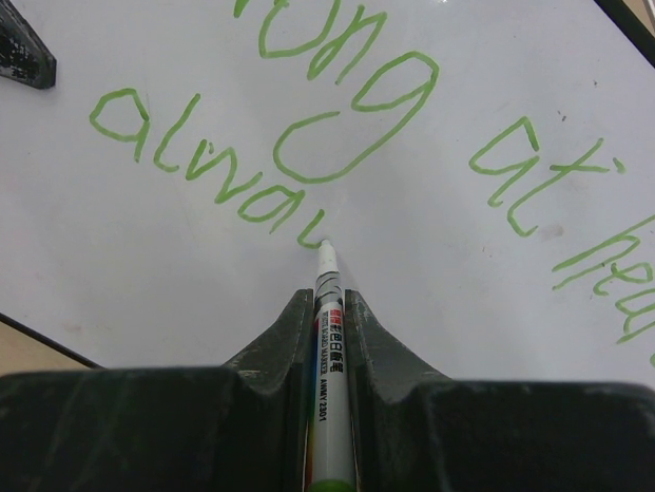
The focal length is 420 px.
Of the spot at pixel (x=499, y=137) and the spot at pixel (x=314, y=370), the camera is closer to the spot at pixel (x=314, y=370).
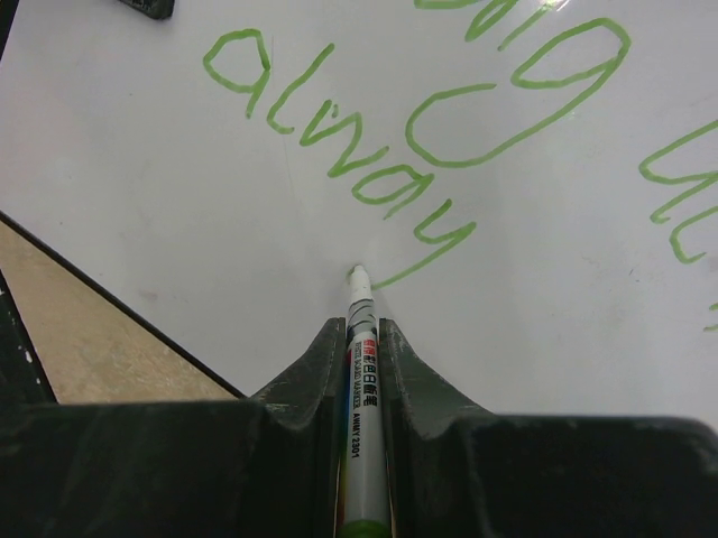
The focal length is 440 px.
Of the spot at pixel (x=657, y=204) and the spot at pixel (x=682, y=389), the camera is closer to the spot at pixel (x=657, y=204).
